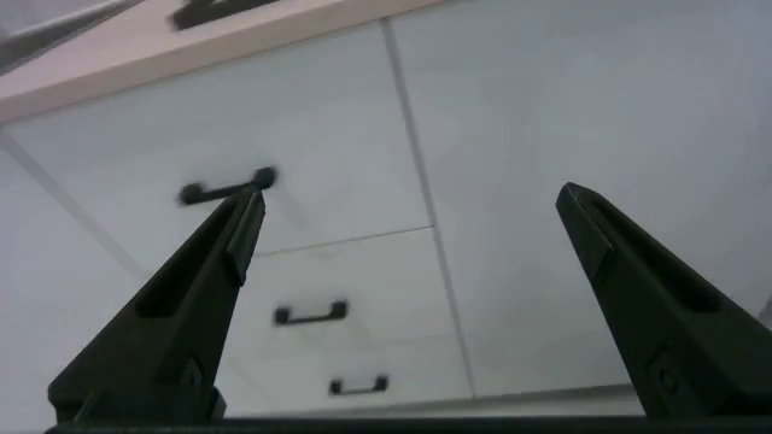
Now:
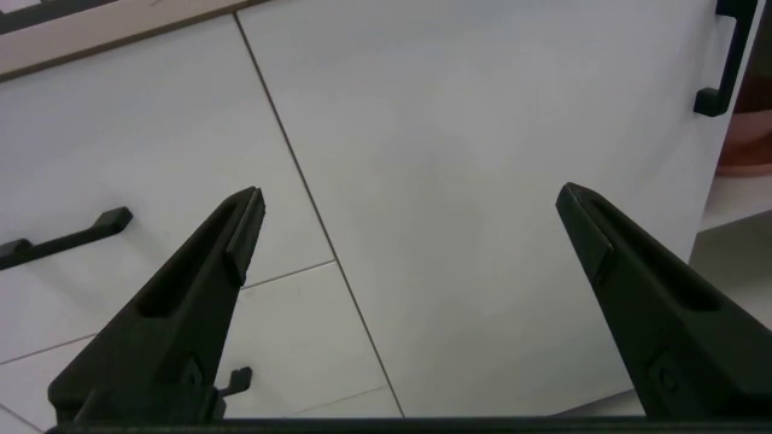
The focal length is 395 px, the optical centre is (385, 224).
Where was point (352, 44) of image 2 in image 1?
[480, 46]
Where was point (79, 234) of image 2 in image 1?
[237, 186]
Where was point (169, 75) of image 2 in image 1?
[321, 66]
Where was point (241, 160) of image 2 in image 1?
[368, 138]
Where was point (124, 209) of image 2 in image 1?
[269, 168]
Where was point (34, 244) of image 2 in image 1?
[207, 189]
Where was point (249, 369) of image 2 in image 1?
[346, 302]
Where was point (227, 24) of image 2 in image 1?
[374, 27]
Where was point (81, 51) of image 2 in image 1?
[259, 47]
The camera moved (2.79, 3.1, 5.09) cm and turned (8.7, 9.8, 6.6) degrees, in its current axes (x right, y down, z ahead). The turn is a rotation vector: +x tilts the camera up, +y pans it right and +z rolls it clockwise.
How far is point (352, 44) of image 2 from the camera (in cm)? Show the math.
Match in image 1: (480, 46)
Lens distortion: small
Corrected for the turn = (480, 46) rotated by (-8.7, -9.8, -6.6) degrees = (392, 112)
Parallax in y = 112 − 44 = 68 px
Pixels from centre = 112 − 224 = -112 px
Depth = (focal length × move down − pixels from centre × move ahead) / parallax = (395 × 3.1 − (-112) × 5.09) / 68 = (1224.5 − (-570.08)) / 68 = 1794.58 / 68 = 26.4 cm
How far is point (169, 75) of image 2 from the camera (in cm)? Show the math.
Match in image 1: (321, 66)
Lens distortion: small
Corrected for the turn = (321, 66) rotated by (-8.7, -9.8, -6.6) degrees = (239, 139)
Parallax in x = 239 − 169 = 70 px
Pixels from centre = 239 − 385 = -146 px
Depth = (focal length × move right − pixels from centre × move ahead) / parallax = (395 × 2.79 − (-146) × 5.09) / 70 = (1102.05 − (-743.14)) / 70 = 1845.19 / 70 = 26.4 cm
